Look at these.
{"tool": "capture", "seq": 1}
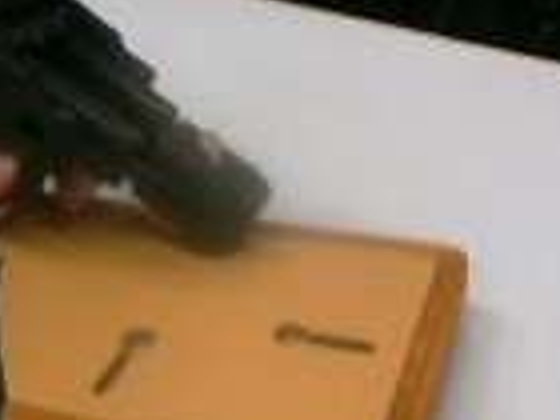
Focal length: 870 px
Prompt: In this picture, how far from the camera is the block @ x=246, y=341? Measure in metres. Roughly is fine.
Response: The block @ x=246, y=341 has a depth from the camera of 0.25 metres.

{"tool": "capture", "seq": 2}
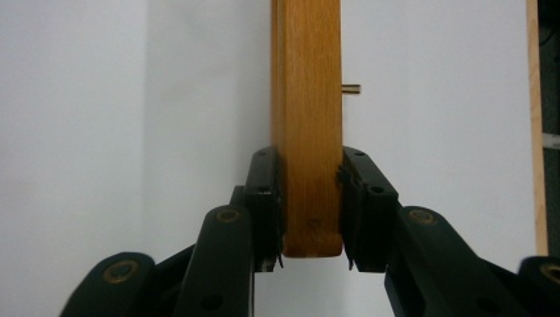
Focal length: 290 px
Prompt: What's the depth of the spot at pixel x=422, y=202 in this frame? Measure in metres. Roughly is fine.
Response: By my estimate, the spot at pixel x=422, y=202 is 0.26 metres from the camera.

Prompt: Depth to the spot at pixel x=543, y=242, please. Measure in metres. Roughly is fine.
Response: The spot at pixel x=543, y=242 is at a depth of 0.34 metres.

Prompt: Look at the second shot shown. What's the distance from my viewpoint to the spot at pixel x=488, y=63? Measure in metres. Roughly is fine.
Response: The camera depth at the spot at pixel x=488, y=63 is 0.30 metres.

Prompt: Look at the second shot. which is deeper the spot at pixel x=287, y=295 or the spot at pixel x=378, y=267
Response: Checking the spot at pixel x=287, y=295 against the spot at pixel x=378, y=267, the farther from the camera turns out to be the spot at pixel x=287, y=295.

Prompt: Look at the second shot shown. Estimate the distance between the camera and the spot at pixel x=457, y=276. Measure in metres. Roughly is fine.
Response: The estimated depth of the spot at pixel x=457, y=276 from the camera is 0.05 metres.

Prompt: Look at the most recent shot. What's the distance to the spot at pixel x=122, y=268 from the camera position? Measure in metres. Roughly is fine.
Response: The spot at pixel x=122, y=268 appears at a camera distance of 0.06 metres.

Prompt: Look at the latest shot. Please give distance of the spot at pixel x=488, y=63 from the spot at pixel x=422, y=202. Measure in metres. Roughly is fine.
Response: The segment joining the spot at pixel x=488, y=63 and the spot at pixel x=422, y=202 has a length of 0.17 metres.

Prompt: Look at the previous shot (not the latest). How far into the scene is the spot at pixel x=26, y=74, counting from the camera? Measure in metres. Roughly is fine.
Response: The range from the camera to the spot at pixel x=26, y=74 is 0.26 metres.

